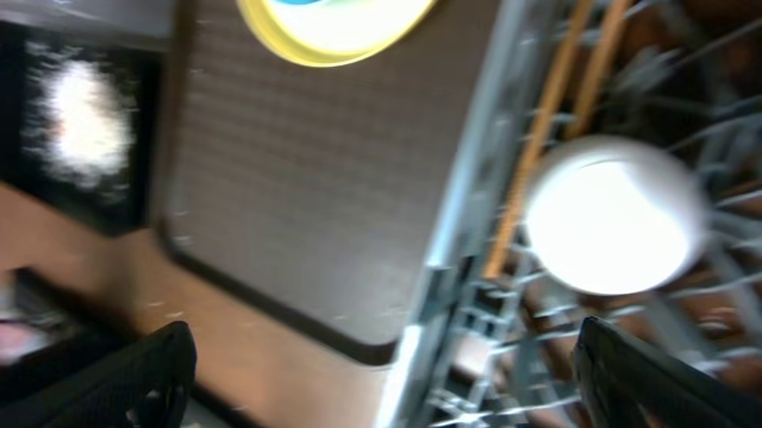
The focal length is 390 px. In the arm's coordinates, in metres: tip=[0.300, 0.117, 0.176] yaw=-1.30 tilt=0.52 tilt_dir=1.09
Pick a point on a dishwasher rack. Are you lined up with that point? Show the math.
Dishwasher rack: pixel (506, 314)
Where the gripper would land: (465, 261)
Gap right in the image: about 0.018 m
Gap up in the image: about -0.045 m
Image right, in the arm's axes = (cos(yaw), sin(yaw)) = (cos(-1.30), sin(-1.30)) = (0.267, -0.964)
Image up, in the arm's axes = (-sin(yaw), cos(yaw)) = (0.964, 0.267)
Move = gap right * image right + gap up * image up = 0.018 * (0.267, -0.964) + (-0.045) * (0.964, 0.267) = (-0.039, -0.029) m
Goal = tip + move = (0.300, 0.117) + (-0.039, -0.029) = (0.261, 0.088) m
Length of the move = sqrt((-0.039)^2 + (-0.029)^2) = 0.049 m
Lined up (within 0.02 m)? 0.049 >= 0.02, so no
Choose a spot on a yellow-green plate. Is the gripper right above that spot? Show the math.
Yellow-green plate: pixel (326, 33)
Where the gripper would land: (465, 261)
Gap right in the image: about -0.117 m
Gap up in the image: about 0.152 m
Image right, in the arm's axes = (cos(yaw), sin(yaw)) = (cos(-1.30), sin(-1.30)) = (0.267, -0.964)
Image up, in the arm's axes = (-sin(yaw), cos(yaw)) = (0.964, 0.267)
Move = gap right * image right + gap up * image up = -0.117 * (0.267, -0.964) + 0.152 * (0.964, 0.267) = (0.115, 0.153) m
Goal = tip + move = (0.300, 0.117) + (0.115, 0.153) = (0.415, 0.270) m
Length of the move = sqrt(0.115^2 + 0.153^2) = 0.191 m
Lined up (within 0.02 m)? 0.191 >= 0.02, so no
